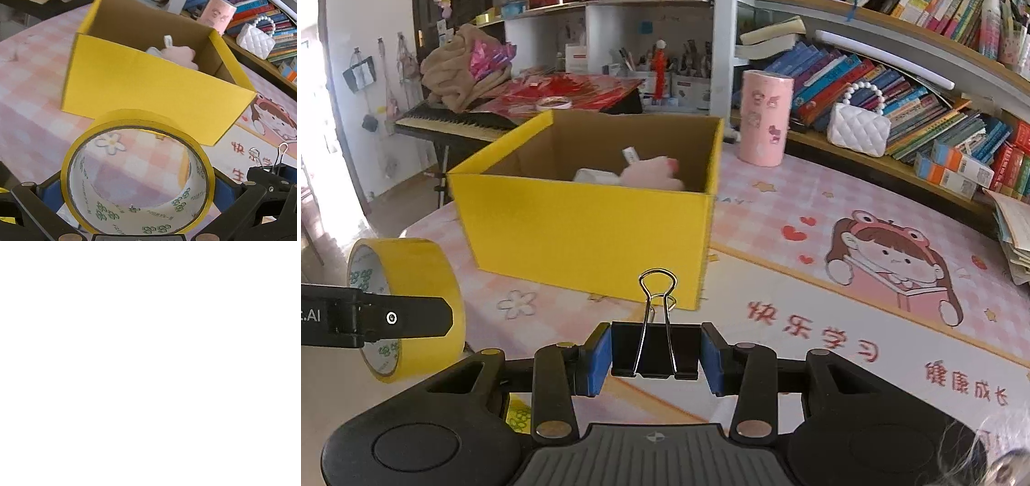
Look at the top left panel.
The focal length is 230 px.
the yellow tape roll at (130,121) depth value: 11.0 centimetres
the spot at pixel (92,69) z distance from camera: 25.3 centimetres
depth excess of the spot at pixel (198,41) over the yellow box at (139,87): 17.7 centimetres
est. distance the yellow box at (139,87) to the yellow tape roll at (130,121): 17.0 centimetres
